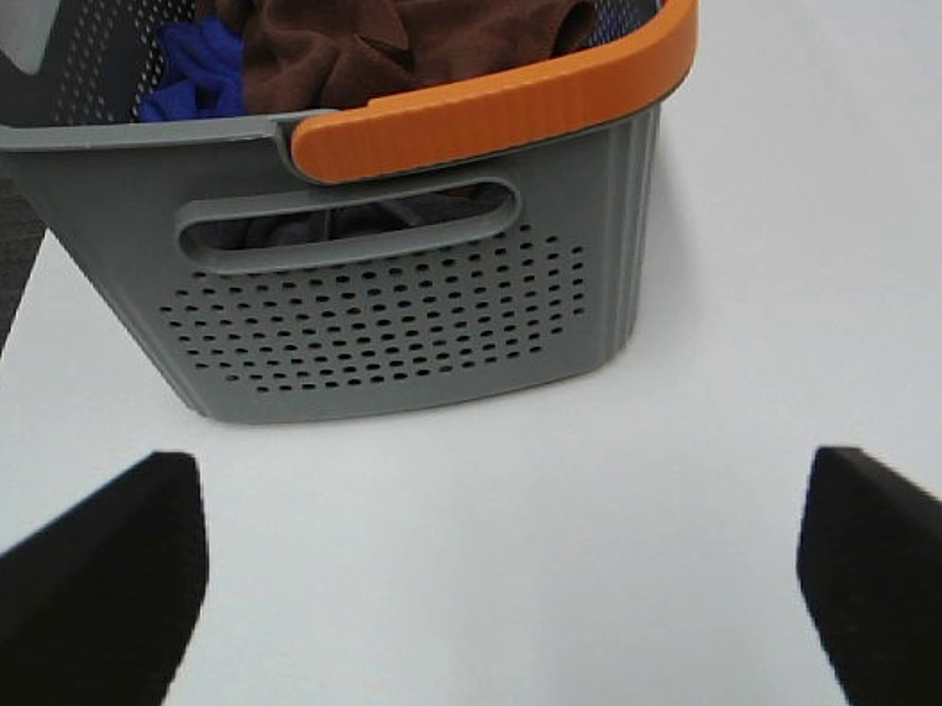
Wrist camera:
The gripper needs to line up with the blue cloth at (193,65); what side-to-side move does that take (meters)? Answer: About 0.161 m left.
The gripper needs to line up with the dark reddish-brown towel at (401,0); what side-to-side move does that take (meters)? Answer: About 0.049 m left.
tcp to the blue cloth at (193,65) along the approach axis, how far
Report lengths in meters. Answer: About 0.388 m.
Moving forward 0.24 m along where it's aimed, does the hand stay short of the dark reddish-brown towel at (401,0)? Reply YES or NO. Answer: YES
